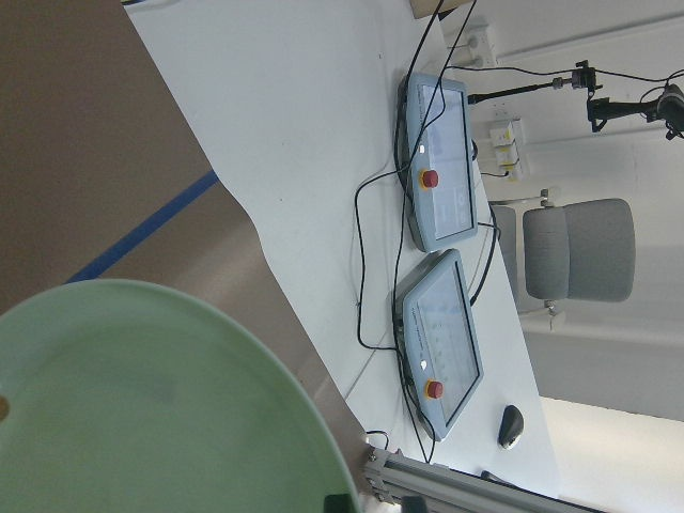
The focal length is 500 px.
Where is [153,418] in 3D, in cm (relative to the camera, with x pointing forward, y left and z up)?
(21.2, 8.1, -6.8)

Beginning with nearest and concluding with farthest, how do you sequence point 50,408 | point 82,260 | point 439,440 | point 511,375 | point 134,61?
point 50,408
point 82,260
point 134,61
point 439,440
point 511,375

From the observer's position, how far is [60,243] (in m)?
0.310

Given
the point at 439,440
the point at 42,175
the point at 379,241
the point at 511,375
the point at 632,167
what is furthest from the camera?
the point at 632,167

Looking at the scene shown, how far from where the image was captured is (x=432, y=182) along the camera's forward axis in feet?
2.643

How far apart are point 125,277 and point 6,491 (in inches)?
6.18

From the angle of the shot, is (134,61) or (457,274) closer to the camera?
(134,61)

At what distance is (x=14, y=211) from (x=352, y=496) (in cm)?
25.0

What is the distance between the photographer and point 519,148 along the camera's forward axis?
2327 millimetres

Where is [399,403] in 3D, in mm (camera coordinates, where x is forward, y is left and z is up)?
(835, -95, -242)

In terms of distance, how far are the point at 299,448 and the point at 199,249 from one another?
22.4 centimetres

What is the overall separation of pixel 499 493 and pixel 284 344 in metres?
0.253

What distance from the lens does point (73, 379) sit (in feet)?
0.708

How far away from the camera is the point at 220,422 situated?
0.689ft

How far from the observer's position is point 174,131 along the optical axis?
372 mm

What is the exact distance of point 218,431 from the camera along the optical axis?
0.688ft

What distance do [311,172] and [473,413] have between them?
0.700 m

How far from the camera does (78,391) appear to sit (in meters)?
0.216

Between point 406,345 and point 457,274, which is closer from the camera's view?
point 406,345

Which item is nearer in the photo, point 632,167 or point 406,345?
point 406,345

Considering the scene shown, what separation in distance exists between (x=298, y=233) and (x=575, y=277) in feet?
6.123

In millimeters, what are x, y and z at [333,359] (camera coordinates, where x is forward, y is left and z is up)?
(696, 12, -140)

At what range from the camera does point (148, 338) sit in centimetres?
21.6
